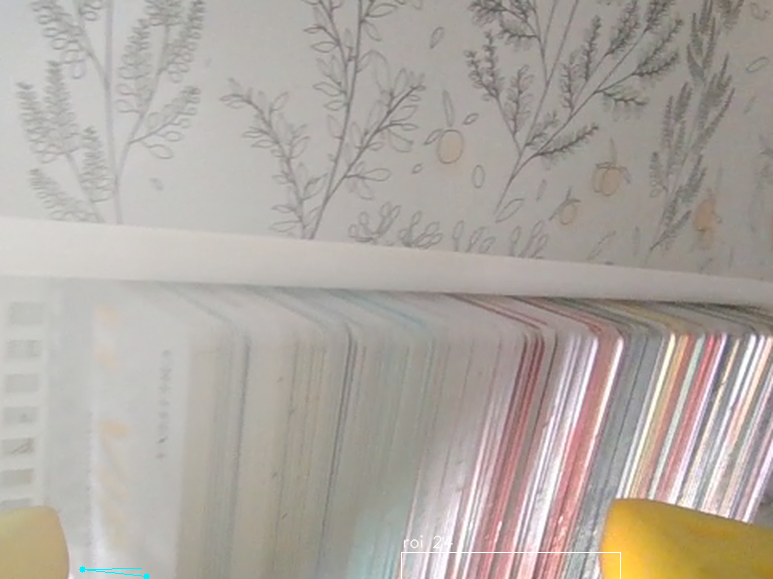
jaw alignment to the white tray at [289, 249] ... 7 mm to the left / 34 mm up
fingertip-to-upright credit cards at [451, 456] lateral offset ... 22 mm to the right
